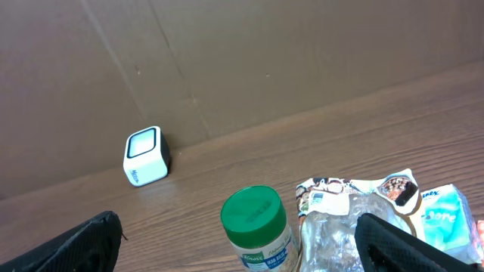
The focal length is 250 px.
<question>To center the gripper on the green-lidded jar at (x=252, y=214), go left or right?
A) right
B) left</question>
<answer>A) right</answer>
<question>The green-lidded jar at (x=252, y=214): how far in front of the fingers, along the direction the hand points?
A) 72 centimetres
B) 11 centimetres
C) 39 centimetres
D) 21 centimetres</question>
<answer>B) 11 centimetres</answer>
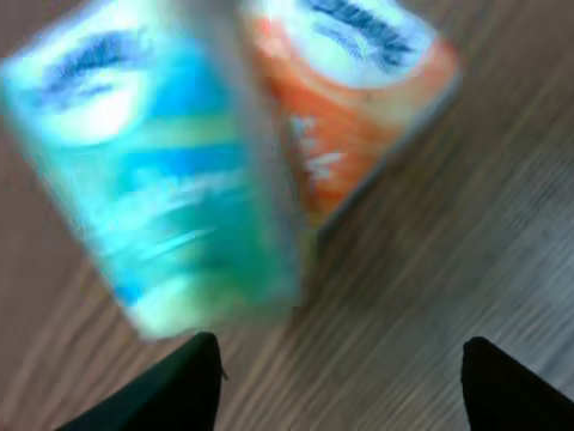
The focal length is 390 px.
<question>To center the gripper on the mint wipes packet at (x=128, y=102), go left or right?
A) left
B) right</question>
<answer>A) left</answer>
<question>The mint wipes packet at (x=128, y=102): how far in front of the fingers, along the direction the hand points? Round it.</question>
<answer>1 centimetre</answer>
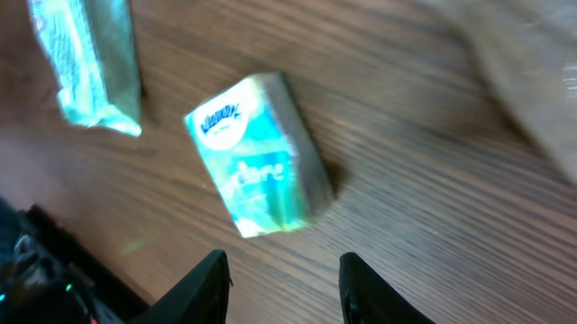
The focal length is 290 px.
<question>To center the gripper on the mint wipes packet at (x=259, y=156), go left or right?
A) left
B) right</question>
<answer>A) left</answer>
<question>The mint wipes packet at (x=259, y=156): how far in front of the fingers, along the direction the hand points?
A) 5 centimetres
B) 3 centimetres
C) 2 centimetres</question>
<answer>A) 5 centimetres</answer>
